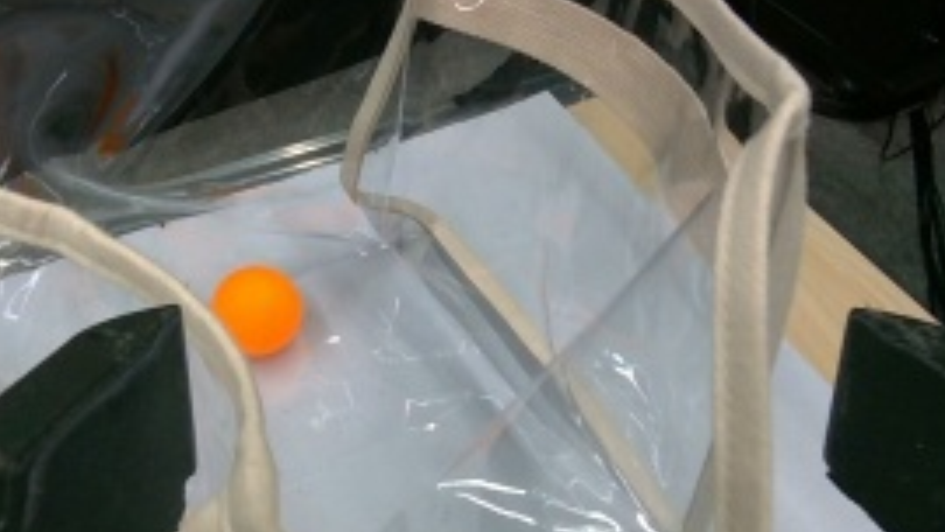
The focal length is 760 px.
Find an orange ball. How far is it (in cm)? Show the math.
Pixel: (260, 299)
Edge pixels: (228, 275), (290, 337)
Size in the image = sqrt((290 - 228)^2 + (337 - 275)^2) = 88 px
True size: about 4.2 cm
Depth = focal length * true size / size in the image = 760 * 4.2 / 88 = 36.3 cm
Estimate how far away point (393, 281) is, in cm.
38.3
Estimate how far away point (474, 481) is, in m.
0.320
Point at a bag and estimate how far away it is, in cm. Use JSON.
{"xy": [400, 89], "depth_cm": 31.9}
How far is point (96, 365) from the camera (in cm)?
7.7
